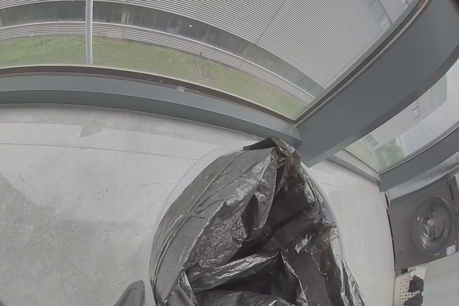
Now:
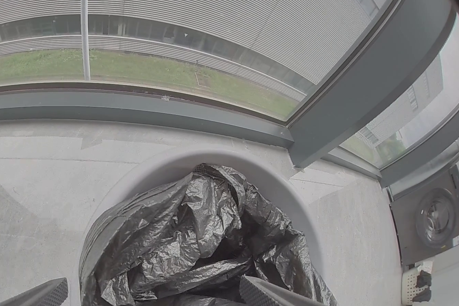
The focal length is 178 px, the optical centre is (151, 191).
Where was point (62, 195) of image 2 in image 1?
[73, 185]
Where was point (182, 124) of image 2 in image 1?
[194, 116]
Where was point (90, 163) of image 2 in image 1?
[102, 151]
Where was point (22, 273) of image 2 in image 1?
[30, 267]
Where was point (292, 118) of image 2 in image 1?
[300, 118]
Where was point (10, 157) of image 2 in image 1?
[15, 143]
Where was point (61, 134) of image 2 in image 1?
[71, 121]
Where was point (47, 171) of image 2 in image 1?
[56, 158]
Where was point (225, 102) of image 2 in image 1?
[237, 96]
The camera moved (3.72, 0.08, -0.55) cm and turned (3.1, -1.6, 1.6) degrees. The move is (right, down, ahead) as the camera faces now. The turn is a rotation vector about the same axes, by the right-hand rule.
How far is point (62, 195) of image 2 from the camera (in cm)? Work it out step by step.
Match in image 1: (73, 185)
Lens distortion: too large to triangulate
Depth by eye ≈ 33.4 cm
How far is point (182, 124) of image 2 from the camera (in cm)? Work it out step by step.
Match in image 1: (194, 116)
Lens distortion: too large to triangulate
Depth by eye ≈ 44.5 cm
